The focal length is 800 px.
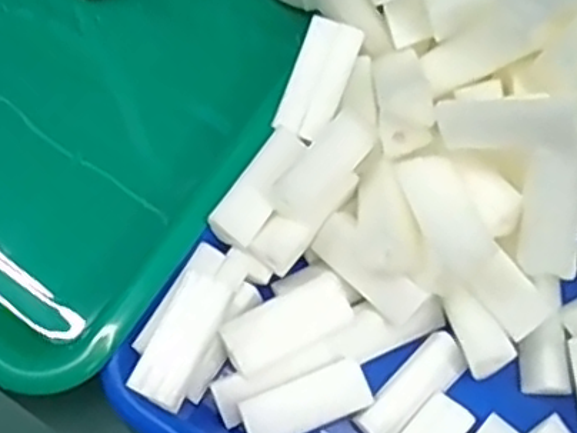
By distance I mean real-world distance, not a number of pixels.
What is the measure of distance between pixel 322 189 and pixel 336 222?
0.55 inches

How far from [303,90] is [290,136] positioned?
1.8cm

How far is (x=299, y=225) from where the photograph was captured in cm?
28.7

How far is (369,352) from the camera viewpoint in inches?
11.67

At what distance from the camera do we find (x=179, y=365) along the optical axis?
261 mm

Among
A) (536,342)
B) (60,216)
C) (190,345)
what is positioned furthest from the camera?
(60,216)

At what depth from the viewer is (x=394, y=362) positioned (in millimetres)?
300

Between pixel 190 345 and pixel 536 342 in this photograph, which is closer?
pixel 190 345

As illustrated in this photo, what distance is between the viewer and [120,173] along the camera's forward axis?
0.475 metres

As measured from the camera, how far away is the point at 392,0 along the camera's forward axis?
30.0 centimetres

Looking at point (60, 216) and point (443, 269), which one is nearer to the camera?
point (443, 269)

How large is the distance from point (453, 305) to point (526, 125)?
6.9 centimetres

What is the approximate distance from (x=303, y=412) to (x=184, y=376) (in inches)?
1.83

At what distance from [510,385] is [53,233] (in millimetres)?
284

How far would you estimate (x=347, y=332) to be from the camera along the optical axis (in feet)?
0.947

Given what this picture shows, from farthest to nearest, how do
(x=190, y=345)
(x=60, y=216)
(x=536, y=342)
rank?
1. (x=60, y=216)
2. (x=536, y=342)
3. (x=190, y=345)

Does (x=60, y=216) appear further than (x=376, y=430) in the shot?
Yes

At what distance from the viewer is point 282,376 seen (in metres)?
0.283

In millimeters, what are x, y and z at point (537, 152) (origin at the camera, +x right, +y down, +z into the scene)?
(82, -21, 267)

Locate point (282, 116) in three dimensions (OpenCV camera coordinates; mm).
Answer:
(-2, -37, 301)

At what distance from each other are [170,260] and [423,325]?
96 millimetres

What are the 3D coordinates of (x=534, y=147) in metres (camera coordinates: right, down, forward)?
(0.081, -0.023, 0.266)

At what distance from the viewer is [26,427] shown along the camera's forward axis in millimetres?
305
